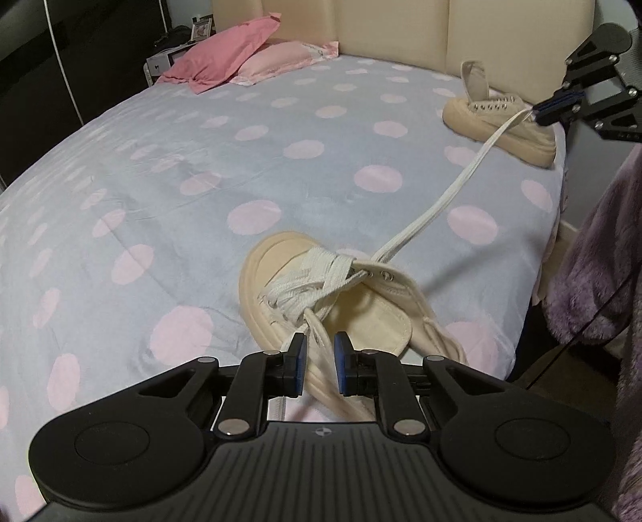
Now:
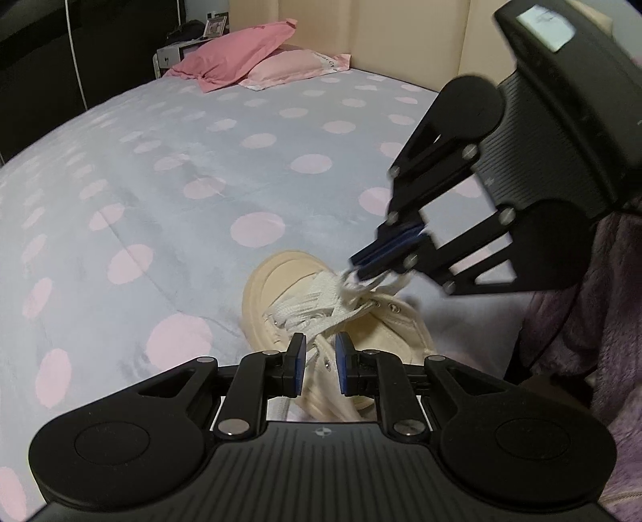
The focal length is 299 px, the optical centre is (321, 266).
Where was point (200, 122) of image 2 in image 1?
[193, 122]
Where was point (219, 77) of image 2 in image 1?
[209, 77]
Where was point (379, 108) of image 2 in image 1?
[370, 89]
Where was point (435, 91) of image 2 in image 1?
[427, 69]
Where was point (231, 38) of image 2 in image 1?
[218, 38]
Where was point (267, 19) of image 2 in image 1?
[251, 15]
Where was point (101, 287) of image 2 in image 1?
[105, 289]
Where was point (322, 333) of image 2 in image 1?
[311, 307]
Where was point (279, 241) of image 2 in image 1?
[275, 226]
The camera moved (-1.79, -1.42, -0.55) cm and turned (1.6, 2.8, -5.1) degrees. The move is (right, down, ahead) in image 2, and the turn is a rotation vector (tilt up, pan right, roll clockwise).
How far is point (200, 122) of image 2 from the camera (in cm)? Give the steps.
Same point in image 1: (193, 122)
Lens distortion: too large to triangulate
Depth ≈ 66.1 cm
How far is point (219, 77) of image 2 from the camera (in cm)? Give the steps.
Same point in image 1: (209, 77)
Lens distortion: too large to triangulate
Depth ≈ 92.2 cm
